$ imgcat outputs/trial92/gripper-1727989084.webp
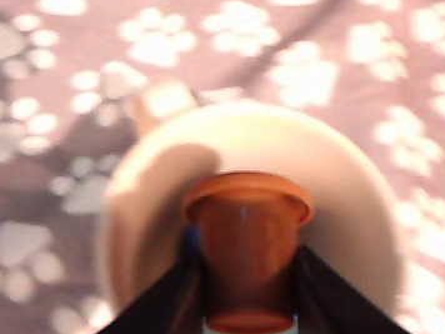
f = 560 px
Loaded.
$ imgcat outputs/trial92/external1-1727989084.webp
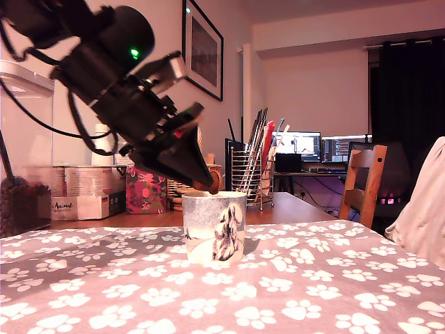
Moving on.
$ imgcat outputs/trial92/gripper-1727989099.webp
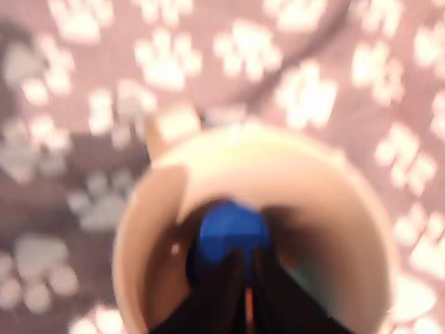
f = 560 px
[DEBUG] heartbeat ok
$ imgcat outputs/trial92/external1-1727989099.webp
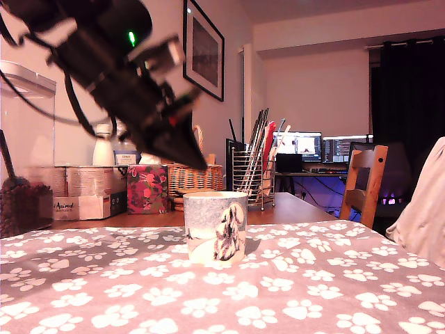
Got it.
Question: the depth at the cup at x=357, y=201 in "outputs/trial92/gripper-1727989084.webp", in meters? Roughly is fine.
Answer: 0.16

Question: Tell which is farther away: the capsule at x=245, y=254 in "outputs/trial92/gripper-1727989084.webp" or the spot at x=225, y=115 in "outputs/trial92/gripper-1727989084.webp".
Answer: spot at x=225, y=115 in "outputs/trial92/gripper-1727989084.webp"

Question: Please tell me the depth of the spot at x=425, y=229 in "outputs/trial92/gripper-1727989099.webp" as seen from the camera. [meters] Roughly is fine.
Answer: 0.25

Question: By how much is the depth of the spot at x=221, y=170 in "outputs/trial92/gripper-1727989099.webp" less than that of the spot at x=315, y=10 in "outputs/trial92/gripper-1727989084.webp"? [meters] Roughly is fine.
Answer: 0.09

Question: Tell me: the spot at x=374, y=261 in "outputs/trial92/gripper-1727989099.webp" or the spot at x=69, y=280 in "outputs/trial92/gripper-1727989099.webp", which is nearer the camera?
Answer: spot at x=374, y=261 in "outputs/trial92/gripper-1727989099.webp"

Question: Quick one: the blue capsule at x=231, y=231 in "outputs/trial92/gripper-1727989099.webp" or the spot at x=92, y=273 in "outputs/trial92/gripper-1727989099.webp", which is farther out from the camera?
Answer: spot at x=92, y=273 in "outputs/trial92/gripper-1727989099.webp"

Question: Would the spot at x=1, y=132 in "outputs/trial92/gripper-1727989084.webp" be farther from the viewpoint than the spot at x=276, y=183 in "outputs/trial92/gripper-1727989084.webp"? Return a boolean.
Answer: true

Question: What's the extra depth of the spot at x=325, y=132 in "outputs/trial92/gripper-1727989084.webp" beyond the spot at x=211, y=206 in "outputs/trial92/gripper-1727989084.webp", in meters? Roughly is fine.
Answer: 0.04

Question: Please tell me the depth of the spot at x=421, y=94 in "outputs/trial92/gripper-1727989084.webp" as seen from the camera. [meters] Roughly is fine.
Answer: 0.27

